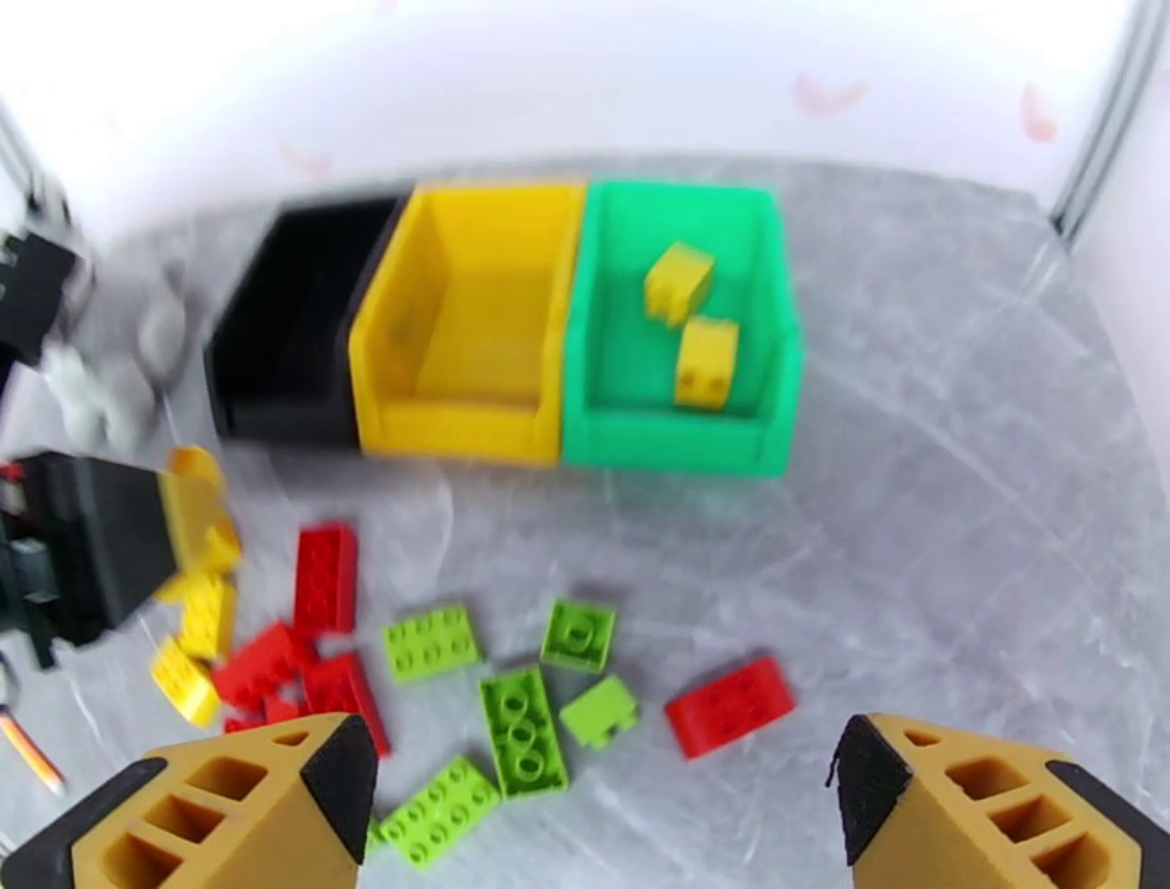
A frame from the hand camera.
**Seen from the camera, does reaching the yellow brick at (185, 680) from its left put the hand between the yellow lego at (704, 372) and the yellow brick at (185, 680)?**
No.

**Which would leave less of the scene visible when the robot holds it up to its camera, the yellow plastic bin at (457, 338) or the yellow brick at (185, 680)?**
The yellow plastic bin.

**If this photo were rotated 180 degrees, would the black open-topped plastic bin at (278, 350) end up right of centre?**
Yes.

**From the middle of the image, which direction, right or left, should a sideways sweep go so that it meets the yellow brick at (185, 680) on its way to the border?**
Left.

